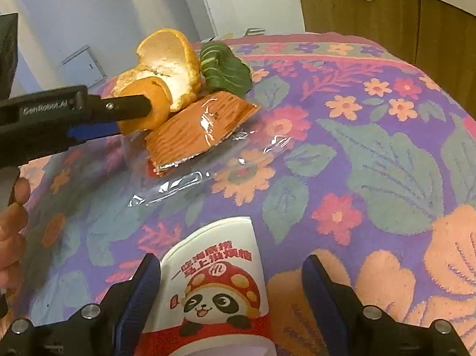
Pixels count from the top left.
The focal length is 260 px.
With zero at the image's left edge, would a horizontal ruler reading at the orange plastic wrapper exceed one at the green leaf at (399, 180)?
no
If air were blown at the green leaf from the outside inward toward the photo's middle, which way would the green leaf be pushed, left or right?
left
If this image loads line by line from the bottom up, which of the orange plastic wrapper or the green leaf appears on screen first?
the green leaf
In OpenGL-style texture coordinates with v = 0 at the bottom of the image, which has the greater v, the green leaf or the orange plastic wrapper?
the orange plastic wrapper
